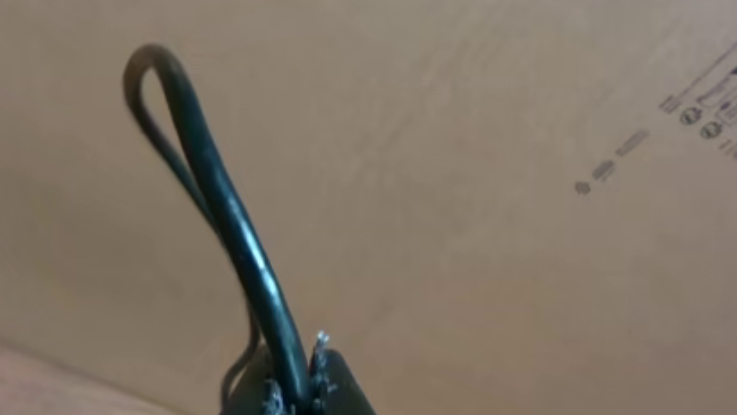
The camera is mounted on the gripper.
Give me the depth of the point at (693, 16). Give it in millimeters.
~470 mm

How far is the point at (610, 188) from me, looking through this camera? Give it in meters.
~0.560 m

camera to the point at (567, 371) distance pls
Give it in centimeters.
~70.3 cm

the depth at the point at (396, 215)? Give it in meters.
~0.570 m

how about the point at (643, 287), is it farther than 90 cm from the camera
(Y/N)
N

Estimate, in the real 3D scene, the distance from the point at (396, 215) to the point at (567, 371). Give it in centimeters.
~30.0 cm

